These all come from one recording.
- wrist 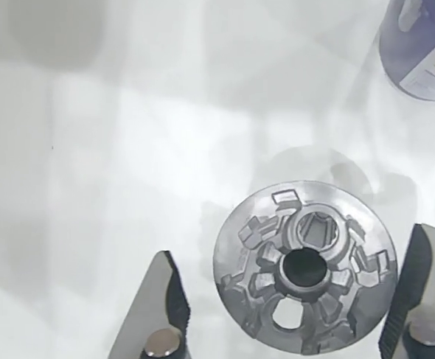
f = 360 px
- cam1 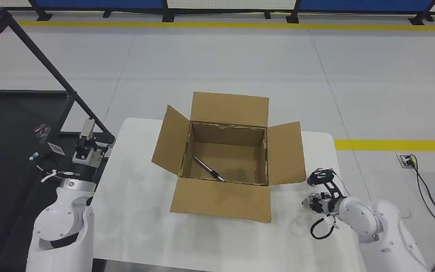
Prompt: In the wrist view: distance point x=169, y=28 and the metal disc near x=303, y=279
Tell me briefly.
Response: Close to 12.5cm.

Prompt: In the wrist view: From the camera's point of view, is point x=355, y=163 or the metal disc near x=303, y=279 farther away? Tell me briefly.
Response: Looks like point x=355, y=163.

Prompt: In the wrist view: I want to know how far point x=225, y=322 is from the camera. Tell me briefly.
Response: That's 18.5cm.

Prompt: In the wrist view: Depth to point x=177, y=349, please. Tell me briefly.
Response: 8.6cm, roughly.

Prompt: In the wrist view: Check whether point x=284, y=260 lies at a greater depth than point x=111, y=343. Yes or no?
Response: no

